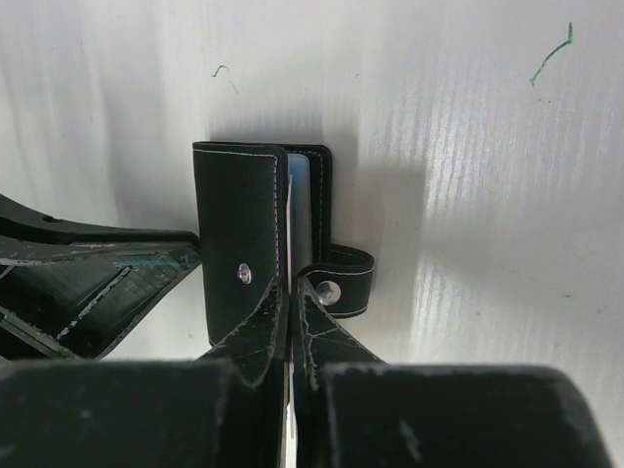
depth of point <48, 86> Approximately 292 mm.
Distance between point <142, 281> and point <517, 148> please Approximately 176 mm.
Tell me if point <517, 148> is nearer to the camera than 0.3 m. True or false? True.
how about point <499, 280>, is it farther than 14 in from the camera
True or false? False.
